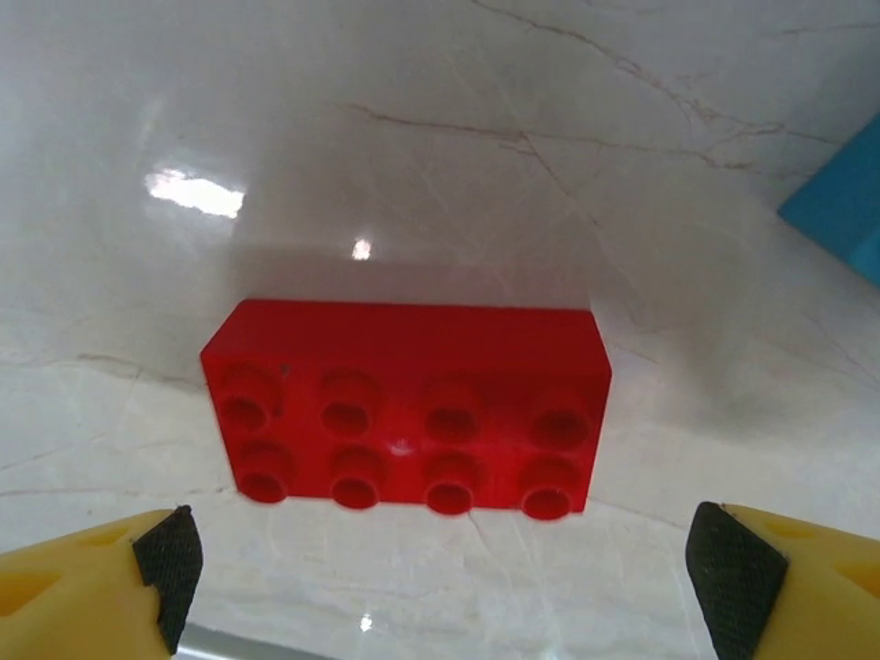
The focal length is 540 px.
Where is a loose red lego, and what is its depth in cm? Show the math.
Pixel: (406, 404)
Edge pixels: (213, 403), (602, 416)
Size in pixels = √((602 − 213)² + (416 − 403)²) = 389 px
Physical size ≈ 6.1 cm
Distance = focal length × physical size / size in pixels = 540 × 6.1 / 389 = 8.5 cm
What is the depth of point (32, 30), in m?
0.079
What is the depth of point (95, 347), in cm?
10.9
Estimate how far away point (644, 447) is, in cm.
11.1
